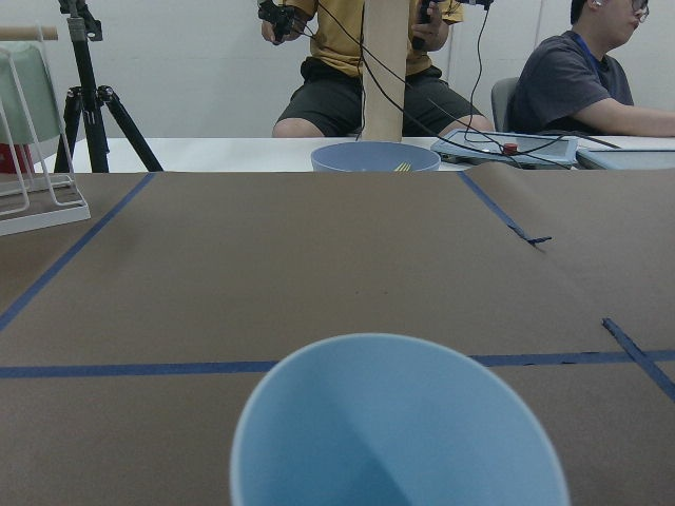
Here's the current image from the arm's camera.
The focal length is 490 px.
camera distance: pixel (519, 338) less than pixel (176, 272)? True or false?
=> True
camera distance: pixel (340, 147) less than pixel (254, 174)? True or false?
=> False
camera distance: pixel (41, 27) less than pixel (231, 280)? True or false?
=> False
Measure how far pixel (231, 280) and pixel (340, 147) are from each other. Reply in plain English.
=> Around 484 mm.
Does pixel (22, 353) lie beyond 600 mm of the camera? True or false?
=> False
